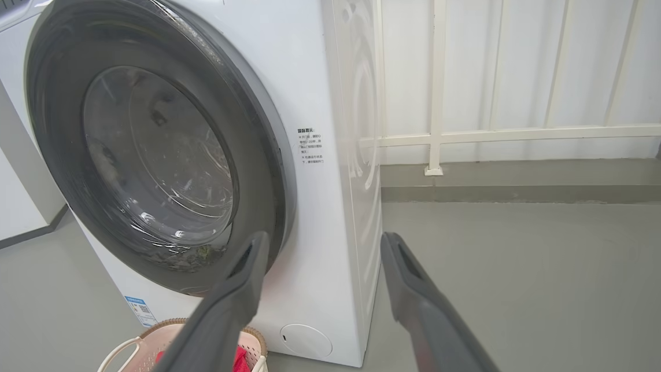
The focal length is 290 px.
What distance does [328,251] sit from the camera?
1.310ft

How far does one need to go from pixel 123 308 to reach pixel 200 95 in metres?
0.745

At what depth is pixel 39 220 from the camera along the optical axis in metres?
1.191

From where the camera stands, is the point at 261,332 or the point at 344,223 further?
the point at 261,332

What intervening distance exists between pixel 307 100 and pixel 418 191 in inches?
32.54

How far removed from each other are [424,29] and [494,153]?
0.529 metres

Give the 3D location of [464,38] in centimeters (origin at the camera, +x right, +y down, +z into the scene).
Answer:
(42.4, -46.7, 91.7)

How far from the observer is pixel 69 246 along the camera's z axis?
1095 mm

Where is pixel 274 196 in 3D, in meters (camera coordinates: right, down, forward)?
(-0.066, 0.013, 0.334)

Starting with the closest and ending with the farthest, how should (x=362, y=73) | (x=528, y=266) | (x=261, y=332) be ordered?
(x=362, y=73), (x=261, y=332), (x=528, y=266)

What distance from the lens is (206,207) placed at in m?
0.454

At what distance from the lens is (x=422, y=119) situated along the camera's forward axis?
103.2 centimetres

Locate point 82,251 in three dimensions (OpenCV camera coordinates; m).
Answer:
(-0.989, 0.263, 1.044)

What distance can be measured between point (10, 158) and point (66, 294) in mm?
742

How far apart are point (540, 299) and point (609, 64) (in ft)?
2.522

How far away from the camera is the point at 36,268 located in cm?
97.6

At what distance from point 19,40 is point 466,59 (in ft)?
3.545

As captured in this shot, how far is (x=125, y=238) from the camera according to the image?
0.470 m

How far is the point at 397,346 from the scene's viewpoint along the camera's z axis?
0.567m

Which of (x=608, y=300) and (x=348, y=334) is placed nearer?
(x=348, y=334)

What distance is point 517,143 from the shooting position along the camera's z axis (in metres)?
1.072

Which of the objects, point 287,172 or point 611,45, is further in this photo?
point 611,45

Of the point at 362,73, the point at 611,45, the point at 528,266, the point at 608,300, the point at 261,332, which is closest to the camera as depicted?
the point at 362,73
